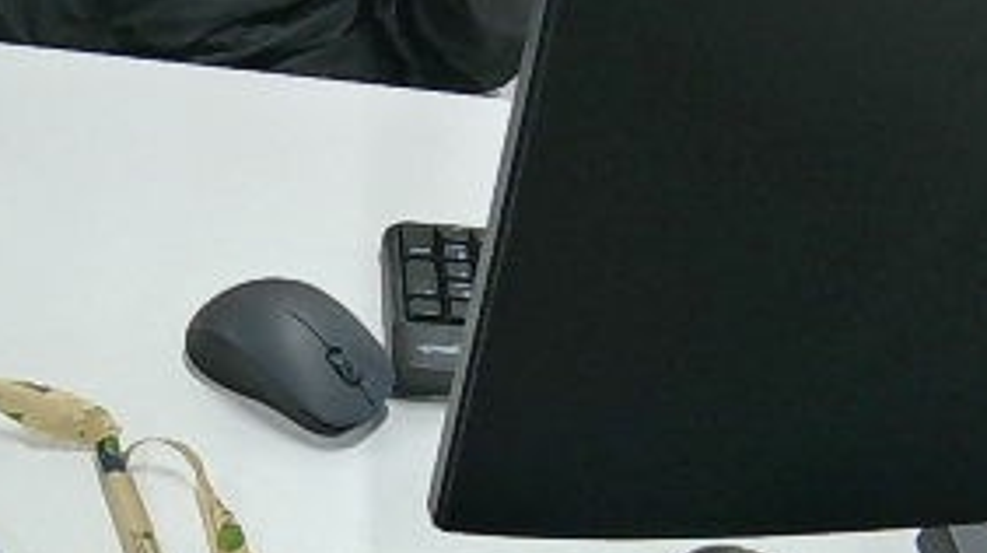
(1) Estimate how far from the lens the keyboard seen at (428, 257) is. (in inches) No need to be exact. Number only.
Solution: 33
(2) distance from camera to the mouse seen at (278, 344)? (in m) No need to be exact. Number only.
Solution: 0.75
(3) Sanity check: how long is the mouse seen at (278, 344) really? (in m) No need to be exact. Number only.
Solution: 0.10
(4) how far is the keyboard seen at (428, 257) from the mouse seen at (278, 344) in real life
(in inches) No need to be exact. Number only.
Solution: 5
